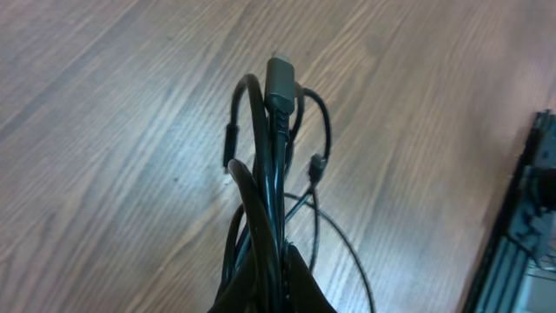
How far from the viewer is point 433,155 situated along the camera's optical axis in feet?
1.380

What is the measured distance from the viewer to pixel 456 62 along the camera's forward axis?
465 mm

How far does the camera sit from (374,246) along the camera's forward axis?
37.0 cm

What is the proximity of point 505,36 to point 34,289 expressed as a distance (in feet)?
2.523

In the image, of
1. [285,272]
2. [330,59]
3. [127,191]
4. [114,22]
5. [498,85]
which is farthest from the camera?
[498,85]

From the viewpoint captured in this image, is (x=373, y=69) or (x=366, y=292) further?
(x=373, y=69)

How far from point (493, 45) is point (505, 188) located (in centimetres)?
25.3

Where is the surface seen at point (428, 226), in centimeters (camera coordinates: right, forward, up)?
(21.2, 39.8, -9.8)

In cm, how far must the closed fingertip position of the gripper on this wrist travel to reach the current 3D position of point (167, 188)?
25.2

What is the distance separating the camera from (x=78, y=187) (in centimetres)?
29.2

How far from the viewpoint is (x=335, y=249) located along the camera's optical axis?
0.355 metres

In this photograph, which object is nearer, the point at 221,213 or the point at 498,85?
the point at 221,213

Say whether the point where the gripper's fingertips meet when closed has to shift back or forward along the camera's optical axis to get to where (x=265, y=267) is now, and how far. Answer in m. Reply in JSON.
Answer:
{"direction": "back", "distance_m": 0.023}

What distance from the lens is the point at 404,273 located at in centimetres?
37.5

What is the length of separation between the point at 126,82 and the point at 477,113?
51.8 centimetres

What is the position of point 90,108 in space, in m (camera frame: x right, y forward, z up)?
(-0.207, 0.308, 0.053)

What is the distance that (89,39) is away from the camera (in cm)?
32.0

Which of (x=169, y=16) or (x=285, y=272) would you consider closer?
(x=285, y=272)

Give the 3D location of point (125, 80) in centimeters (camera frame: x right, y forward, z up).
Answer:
(-17.6, 32.3, 8.8)

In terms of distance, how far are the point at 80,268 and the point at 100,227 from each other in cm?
4.2

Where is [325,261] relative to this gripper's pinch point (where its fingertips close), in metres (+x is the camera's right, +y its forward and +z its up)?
(0.058, 0.254, -0.096)

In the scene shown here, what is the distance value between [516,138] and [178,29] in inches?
21.86

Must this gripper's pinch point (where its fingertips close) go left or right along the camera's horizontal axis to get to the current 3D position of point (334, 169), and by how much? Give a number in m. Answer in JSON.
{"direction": "right", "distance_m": 0.075}

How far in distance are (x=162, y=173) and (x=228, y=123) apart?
9.5 centimetres

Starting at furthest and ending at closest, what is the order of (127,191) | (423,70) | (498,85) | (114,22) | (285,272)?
(498,85), (423,70), (114,22), (127,191), (285,272)

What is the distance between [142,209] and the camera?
30.5 cm

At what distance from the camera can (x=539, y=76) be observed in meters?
0.514
